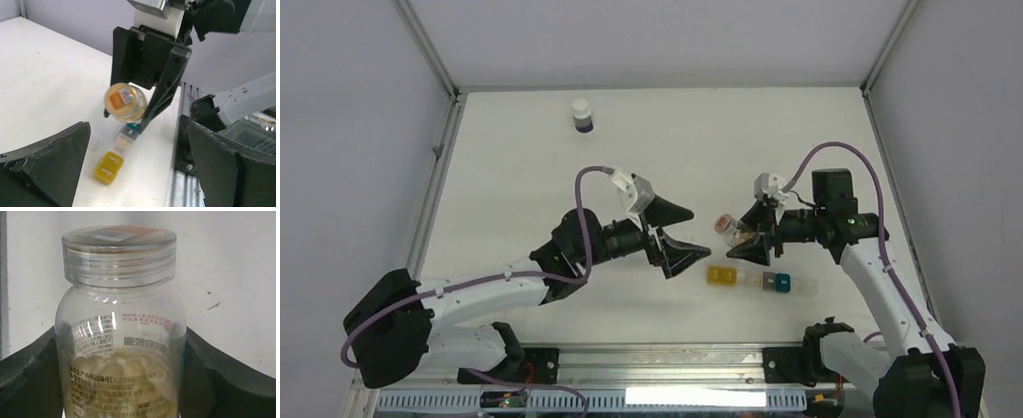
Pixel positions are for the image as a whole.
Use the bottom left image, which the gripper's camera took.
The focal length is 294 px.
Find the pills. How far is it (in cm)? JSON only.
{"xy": [120, 376], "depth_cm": 10.0}
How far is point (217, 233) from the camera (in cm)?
34.8
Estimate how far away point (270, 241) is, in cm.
33.6
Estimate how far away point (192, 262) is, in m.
0.339
